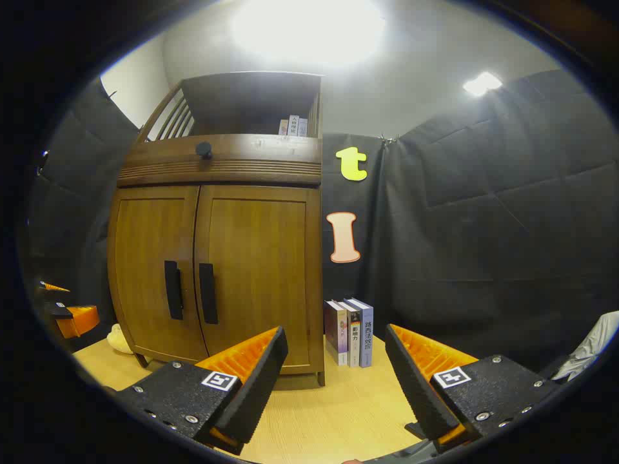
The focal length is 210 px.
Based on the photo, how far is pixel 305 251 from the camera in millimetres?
440

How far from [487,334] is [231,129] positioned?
1413 millimetres

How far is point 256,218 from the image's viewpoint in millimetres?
431

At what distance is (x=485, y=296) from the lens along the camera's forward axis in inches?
20.52

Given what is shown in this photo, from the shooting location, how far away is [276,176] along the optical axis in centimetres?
44.6

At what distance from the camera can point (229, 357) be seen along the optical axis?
0.092 m

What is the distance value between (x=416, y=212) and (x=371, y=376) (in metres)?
0.855

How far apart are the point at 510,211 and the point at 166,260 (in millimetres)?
1052

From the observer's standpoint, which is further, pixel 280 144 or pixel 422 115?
pixel 422 115

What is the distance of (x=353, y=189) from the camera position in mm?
1239

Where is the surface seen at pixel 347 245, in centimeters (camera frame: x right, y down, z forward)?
(21.5, 9.0, 116.5)

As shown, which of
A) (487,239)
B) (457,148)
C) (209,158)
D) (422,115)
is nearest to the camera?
(209,158)

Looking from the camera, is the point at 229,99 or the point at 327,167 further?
the point at 327,167

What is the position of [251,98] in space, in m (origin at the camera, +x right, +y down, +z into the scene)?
(-0.258, -0.611, 0.657)

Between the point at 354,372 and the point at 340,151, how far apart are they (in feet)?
4.506

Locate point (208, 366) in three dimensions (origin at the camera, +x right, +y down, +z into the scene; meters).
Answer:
(-0.058, 0.080, 0.079)

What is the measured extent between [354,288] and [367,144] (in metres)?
1.111

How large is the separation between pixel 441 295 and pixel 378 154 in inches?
43.79

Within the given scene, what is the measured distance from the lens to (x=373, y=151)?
130.8 centimetres

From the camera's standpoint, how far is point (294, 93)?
62.8 cm

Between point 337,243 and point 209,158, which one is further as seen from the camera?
point 337,243

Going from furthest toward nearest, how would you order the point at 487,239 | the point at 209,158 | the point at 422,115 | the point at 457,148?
the point at 422,115
the point at 457,148
the point at 487,239
the point at 209,158

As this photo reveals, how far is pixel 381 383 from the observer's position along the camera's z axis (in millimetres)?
408
